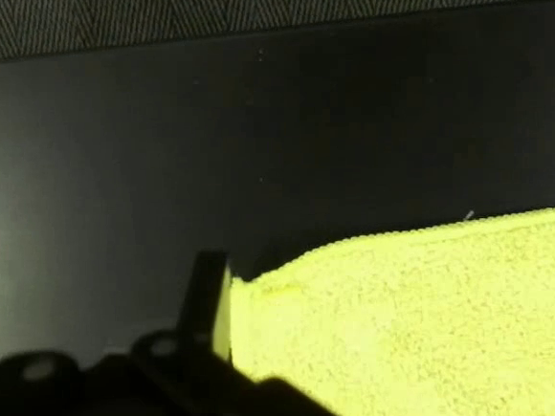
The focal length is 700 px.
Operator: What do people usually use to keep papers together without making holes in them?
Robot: A paper clip
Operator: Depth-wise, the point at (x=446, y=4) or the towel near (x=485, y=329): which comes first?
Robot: The towel near (x=485, y=329)
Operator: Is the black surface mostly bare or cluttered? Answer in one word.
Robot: Bare
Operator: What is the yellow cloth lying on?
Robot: A smooth black surface
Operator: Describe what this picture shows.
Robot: A fuzzy yellow cloth lies on a smooth black surface, with dark gripper parts at the lower left and a patterned dark grey material along the top edge.
